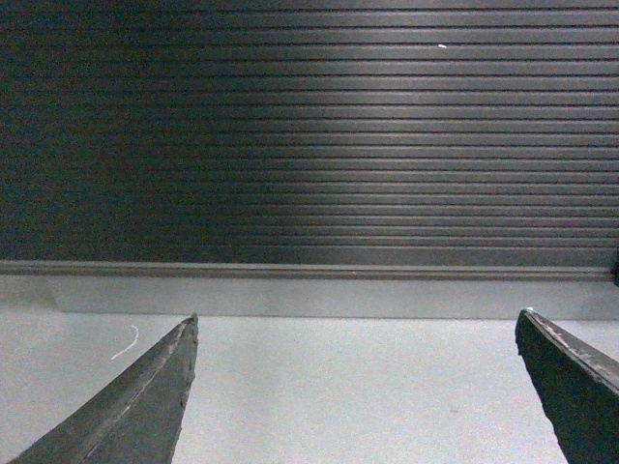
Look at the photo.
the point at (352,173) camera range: 681 mm
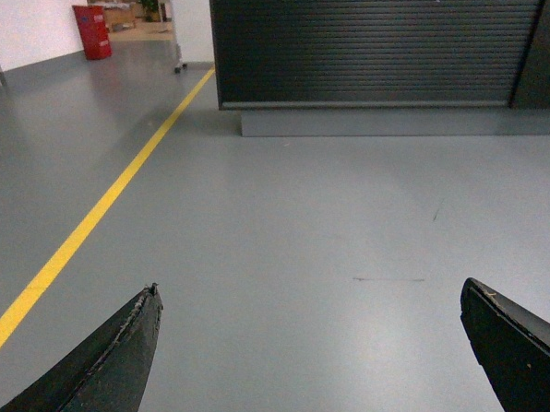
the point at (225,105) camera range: 1768 mm
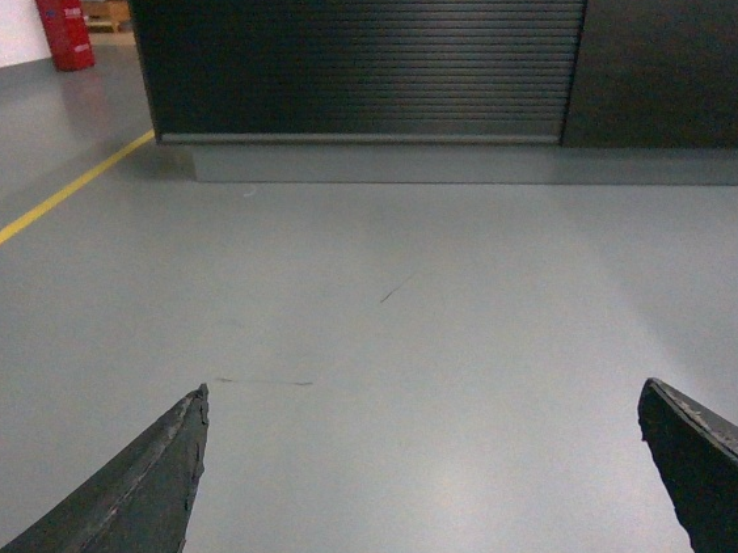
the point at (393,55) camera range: 1593 mm
